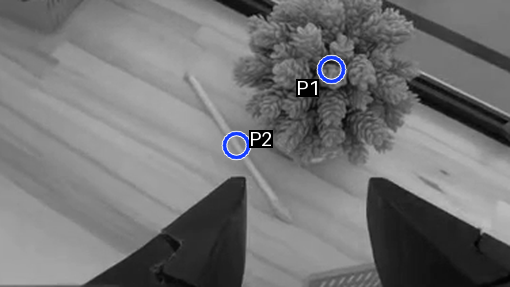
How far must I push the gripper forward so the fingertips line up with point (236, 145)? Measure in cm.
Point (236, 145) is 27.6 cm ahead.

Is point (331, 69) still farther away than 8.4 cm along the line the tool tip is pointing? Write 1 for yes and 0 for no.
1

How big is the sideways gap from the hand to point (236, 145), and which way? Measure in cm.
Close to 4.2 cm left.

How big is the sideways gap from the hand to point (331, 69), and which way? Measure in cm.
Roughly 3.1 cm right for point (331, 69).

